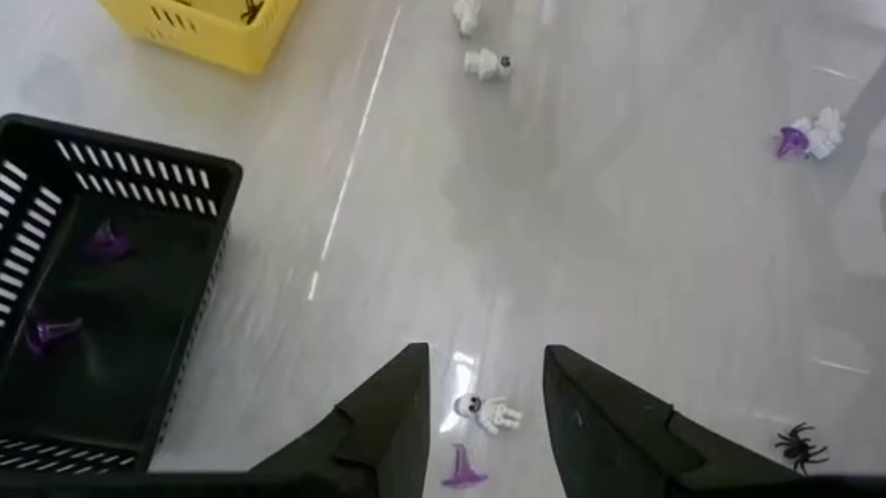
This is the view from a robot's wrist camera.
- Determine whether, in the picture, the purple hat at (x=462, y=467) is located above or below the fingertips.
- Below.
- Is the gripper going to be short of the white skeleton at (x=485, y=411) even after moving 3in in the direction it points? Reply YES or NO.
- YES
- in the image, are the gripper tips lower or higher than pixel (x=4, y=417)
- Higher.
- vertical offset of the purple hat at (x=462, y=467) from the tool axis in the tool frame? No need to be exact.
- Down: 13cm.
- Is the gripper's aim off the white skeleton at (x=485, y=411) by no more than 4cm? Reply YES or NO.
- NO
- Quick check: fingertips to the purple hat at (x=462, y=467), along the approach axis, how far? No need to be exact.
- Approximately 13cm.
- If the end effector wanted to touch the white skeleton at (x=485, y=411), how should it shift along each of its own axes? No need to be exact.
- Right: 1cm, down: 11cm and forward: 14cm.
